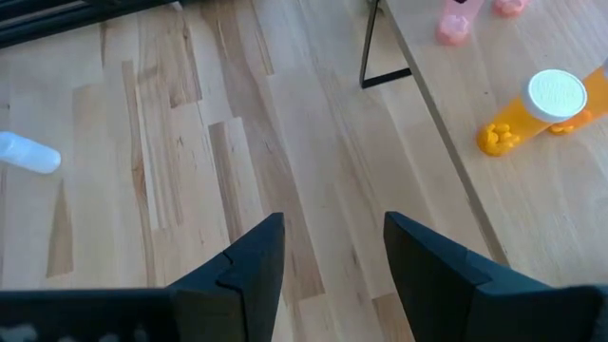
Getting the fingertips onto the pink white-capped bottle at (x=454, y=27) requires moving ten centimetres right, eight centimetres up and sixteen centimetres forward.
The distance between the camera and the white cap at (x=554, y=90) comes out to fifteen centimetres.
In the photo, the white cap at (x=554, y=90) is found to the right of the gripper.
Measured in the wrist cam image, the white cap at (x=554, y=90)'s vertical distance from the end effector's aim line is four centimetres up.
